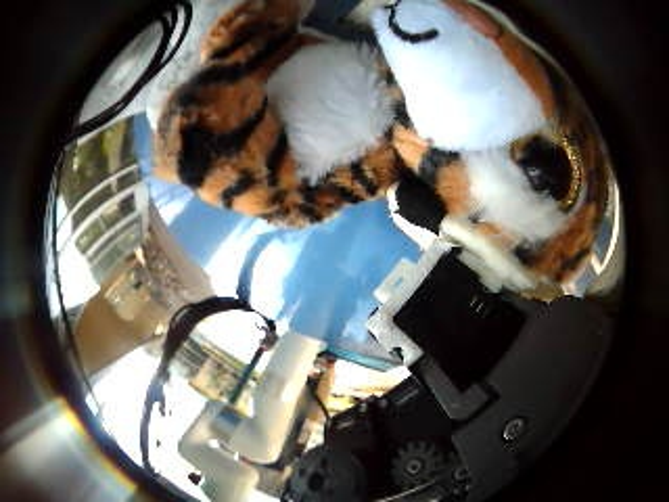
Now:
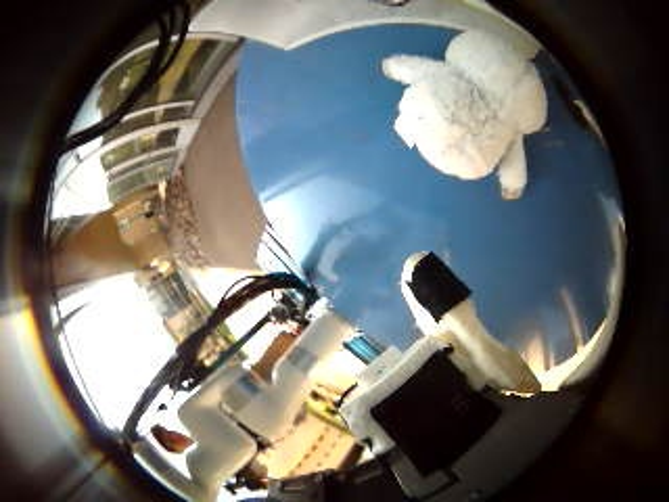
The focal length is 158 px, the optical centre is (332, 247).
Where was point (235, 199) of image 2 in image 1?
hidden
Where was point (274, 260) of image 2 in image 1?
[225, 292]
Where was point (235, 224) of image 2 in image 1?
hidden
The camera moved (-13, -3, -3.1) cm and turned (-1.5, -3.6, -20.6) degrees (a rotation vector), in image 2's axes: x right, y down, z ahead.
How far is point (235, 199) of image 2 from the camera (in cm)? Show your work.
Same point in image 1: hidden, so can't triangulate
Depth ≈ 167.3 cm
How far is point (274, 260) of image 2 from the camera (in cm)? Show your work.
Same point in image 1: (225, 292)
Lens distortion: too large to triangulate
Depth ≈ 42.3 cm
